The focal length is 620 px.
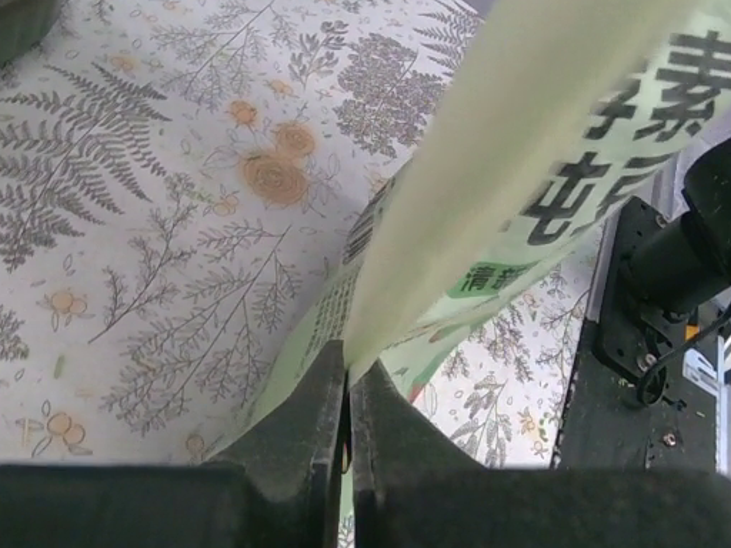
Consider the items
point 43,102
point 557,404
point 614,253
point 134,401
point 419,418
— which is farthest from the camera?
point 614,253

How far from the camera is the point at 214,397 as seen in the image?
0.296 m

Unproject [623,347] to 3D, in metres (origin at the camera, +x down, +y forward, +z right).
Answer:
(0.052, 0.435, 0.183)

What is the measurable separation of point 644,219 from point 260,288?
0.363 m

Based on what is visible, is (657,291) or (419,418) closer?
(419,418)

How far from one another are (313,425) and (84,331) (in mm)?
231

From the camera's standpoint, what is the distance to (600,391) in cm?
41.0

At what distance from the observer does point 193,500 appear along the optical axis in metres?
0.032

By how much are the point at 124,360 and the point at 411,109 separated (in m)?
0.313

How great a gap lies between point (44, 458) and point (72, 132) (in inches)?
7.31

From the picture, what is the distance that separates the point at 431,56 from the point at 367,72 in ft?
0.287

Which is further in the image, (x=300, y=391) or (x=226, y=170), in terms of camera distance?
(x=226, y=170)

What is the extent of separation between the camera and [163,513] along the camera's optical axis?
32 millimetres

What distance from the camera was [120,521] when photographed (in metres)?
0.031

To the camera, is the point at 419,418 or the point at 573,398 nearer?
the point at 419,418

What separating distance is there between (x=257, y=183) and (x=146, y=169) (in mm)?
67

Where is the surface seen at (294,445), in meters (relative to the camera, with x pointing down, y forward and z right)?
(0.023, 0.083, -0.010)

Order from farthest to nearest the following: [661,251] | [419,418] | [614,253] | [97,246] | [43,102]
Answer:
[614,253], [661,251], [43,102], [97,246], [419,418]

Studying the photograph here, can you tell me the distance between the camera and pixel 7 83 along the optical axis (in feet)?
1.122

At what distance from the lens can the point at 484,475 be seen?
33mm

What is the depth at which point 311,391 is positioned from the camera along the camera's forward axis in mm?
106

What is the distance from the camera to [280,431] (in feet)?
0.289

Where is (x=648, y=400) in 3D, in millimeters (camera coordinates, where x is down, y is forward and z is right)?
(87, 421, 194)
